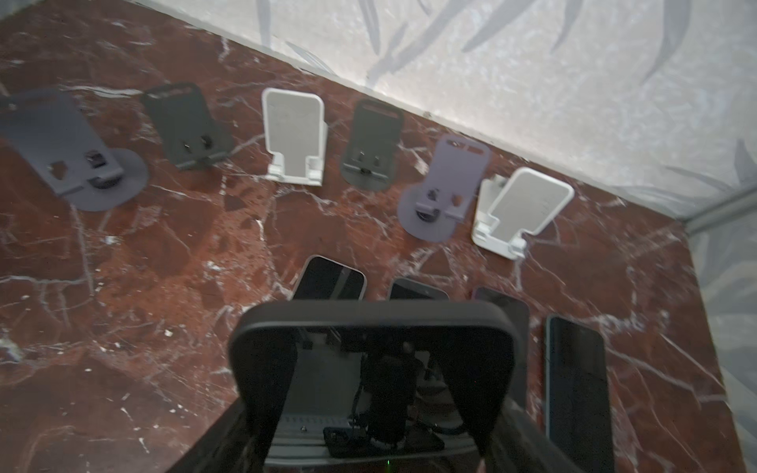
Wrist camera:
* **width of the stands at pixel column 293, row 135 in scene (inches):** 2.8
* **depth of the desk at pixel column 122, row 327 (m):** 0.259
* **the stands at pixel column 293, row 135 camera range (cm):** 31.6
